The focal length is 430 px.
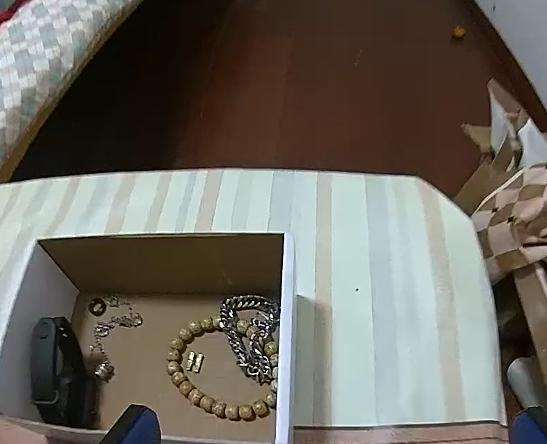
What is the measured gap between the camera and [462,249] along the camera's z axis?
301 mm

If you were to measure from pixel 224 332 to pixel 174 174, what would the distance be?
168mm

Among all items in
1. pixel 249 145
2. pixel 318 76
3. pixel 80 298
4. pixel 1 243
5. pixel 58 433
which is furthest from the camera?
pixel 318 76

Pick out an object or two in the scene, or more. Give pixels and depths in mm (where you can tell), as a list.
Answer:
- black wristband [53,365]: 228 mm
- silver chain bracelet [251,334]
- white cardboard box [11,330]: 229 mm
- wooden bead bracelet [217,407]
- striped cloth [380,288]: 296 mm

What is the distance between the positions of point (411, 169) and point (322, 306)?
786mm

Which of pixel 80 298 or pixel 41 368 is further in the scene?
pixel 80 298

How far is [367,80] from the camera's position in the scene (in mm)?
1240

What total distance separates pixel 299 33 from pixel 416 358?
4.672 ft

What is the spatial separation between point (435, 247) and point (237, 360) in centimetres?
16.6

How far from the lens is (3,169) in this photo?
21.66 inches

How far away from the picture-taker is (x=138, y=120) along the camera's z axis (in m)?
1.191

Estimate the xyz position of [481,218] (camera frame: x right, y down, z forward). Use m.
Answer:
(0.328, -0.013, 0.629)

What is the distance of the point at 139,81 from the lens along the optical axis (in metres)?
1.332

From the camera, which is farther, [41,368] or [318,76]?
[318,76]

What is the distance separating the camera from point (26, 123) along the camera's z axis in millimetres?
570

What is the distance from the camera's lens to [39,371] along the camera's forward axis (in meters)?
0.226

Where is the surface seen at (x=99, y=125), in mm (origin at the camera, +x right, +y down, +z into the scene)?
(-523, -301, 1201)

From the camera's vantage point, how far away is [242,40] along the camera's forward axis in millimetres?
1448
